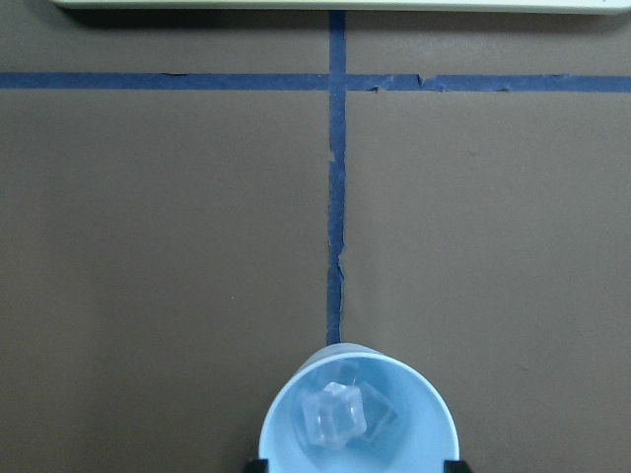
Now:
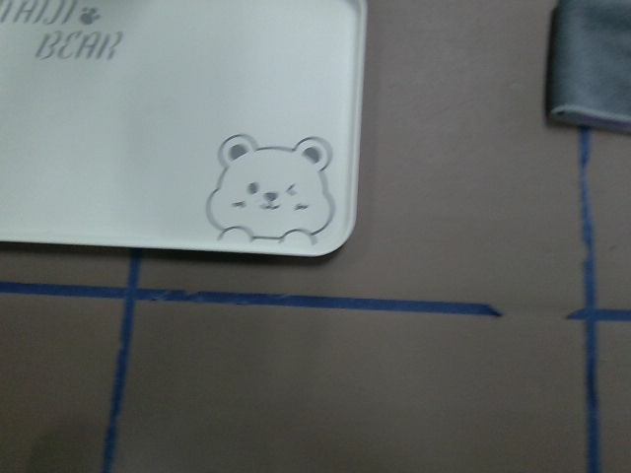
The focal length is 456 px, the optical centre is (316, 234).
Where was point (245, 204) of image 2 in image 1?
out of view
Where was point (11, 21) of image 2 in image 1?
out of view
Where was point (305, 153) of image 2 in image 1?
out of view
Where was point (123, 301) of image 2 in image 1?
[327, 93]
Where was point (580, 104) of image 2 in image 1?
out of view
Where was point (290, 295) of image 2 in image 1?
[574, 75]
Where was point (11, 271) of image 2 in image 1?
[148, 57]
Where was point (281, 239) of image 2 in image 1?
out of view
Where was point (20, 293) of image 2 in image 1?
[166, 88]
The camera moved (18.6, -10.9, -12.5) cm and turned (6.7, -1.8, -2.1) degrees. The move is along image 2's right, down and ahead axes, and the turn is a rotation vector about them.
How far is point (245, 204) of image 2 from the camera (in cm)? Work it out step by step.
In image 1: out of view, so can't triangulate
Estimated depth ≈ 41.0 cm
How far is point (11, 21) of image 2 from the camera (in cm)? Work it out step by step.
In image 1: out of view, so can't triangulate
Estimated depth ≈ 45.2 cm
